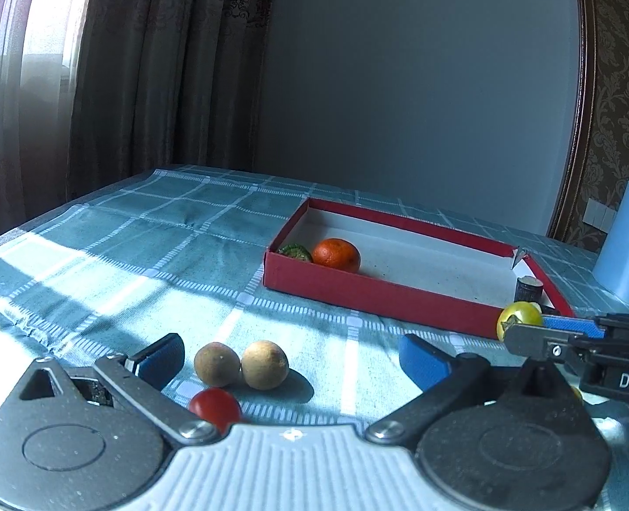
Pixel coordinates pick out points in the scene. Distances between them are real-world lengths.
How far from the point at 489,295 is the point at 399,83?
1001 millimetres

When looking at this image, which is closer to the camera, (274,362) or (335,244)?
(274,362)

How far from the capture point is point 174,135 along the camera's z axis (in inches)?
35.71

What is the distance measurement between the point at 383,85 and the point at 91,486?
1279 millimetres

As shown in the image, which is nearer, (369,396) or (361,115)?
(369,396)

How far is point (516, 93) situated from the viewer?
0.905m

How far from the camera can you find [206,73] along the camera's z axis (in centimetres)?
88.1

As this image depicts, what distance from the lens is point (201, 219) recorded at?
1.269 ft

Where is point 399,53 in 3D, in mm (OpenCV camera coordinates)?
(325, -746, 1015)

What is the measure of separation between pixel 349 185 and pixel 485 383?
4.013 ft

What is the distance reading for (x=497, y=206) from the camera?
3.527 feet

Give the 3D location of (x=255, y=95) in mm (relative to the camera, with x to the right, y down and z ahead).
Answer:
(-238, -666, 1225)

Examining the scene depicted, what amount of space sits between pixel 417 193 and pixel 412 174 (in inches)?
2.91

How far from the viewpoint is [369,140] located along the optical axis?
3.855ft

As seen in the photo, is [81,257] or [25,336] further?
[81,257]

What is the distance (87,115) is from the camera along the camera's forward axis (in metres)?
0.633

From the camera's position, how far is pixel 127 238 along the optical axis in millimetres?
310
